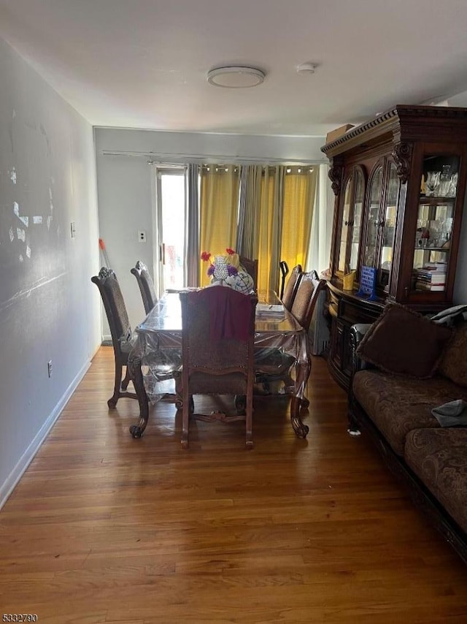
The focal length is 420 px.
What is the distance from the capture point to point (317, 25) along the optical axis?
2.02 meters

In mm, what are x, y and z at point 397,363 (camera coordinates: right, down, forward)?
(1052, 330, 2715)

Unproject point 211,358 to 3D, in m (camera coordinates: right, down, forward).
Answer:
(-0.14, 0.29, 2.63)

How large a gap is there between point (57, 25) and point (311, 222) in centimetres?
350

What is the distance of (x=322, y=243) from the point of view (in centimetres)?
519

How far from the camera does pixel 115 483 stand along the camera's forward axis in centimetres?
237

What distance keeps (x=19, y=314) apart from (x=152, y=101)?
2.06m

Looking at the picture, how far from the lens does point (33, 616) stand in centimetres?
157

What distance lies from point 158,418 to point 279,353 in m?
1.03

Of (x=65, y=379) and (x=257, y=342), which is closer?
(x=257, y=342)

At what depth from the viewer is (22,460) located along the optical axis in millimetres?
2432

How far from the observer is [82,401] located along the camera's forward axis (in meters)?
3.43

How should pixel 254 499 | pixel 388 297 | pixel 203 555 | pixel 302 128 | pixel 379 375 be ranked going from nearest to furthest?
1. pixel 203 555
2. pixel 254 499
3. pixel 379 375
4. pixel 388 297
5. pixel 302 128

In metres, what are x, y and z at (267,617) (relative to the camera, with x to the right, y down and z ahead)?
(0.13, 1.15, 1.59)

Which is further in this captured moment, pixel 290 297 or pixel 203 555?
pixel 290 297

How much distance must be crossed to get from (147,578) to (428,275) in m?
2.65

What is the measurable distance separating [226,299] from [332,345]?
6.32 ft

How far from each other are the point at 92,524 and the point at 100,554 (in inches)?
8.1

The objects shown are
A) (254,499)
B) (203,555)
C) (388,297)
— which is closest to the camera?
(203,555)

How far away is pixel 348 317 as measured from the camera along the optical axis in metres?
3.70

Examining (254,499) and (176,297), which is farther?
(176,297)

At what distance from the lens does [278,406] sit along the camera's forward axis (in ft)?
11.2

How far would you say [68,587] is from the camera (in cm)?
169
